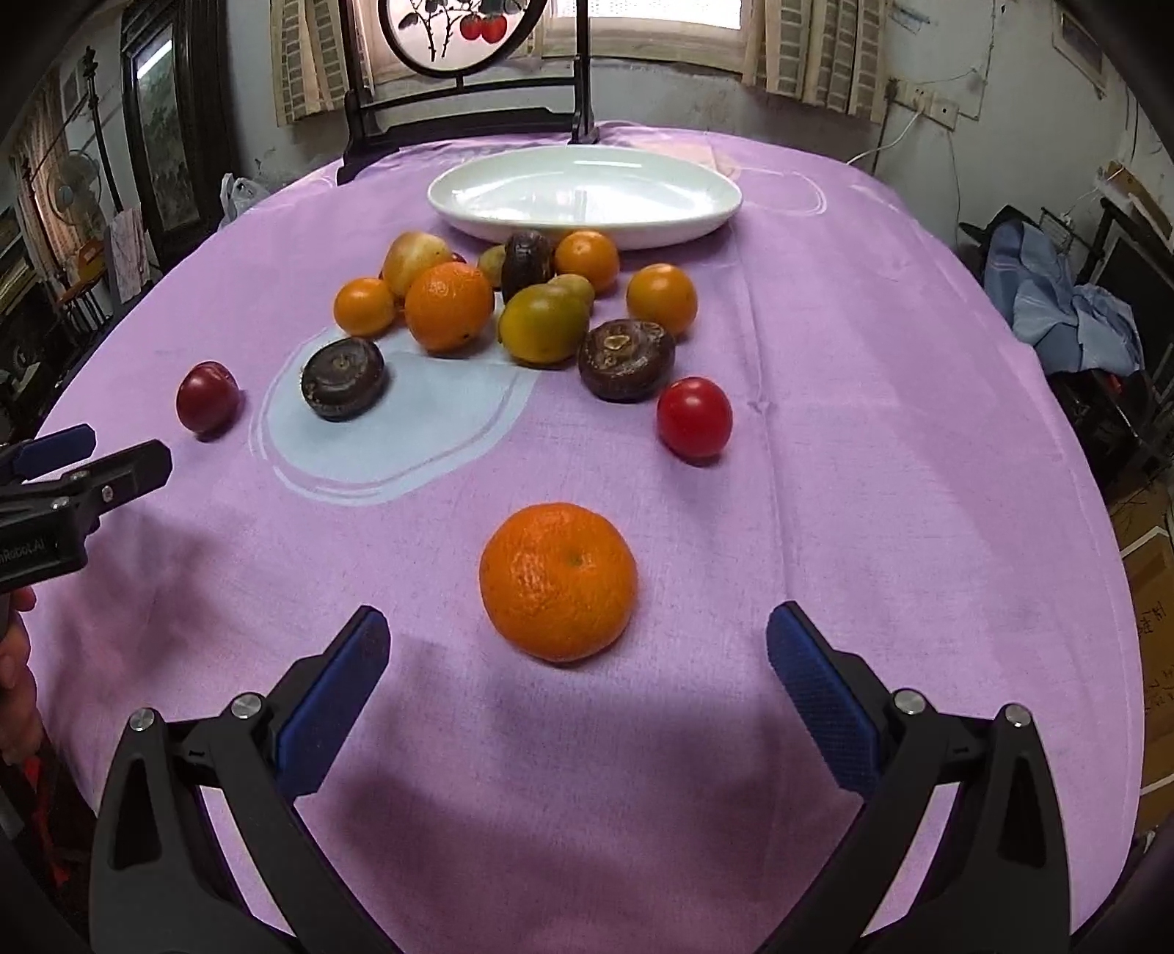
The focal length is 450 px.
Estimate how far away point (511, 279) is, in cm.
21.6
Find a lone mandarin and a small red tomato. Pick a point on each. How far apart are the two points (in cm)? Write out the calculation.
Lone mandarin: pixel (558, 580), depth: about 11.2 cm
Small red tomato: pixel (694, 417), depth: about 15.8 cm
Offset across the image: about 6.7 cm
Depth offset = 15.8 - 11.2 = 4.6 cm
Total distance = sqrt(offset across the image^2 + depth offset^2) = sqrt(6.7^2 + 4.6^2) = 8.1 cm
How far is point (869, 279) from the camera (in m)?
0.262
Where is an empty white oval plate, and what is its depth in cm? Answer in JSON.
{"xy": [584, 193], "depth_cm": 34.5}
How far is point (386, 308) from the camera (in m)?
0.218
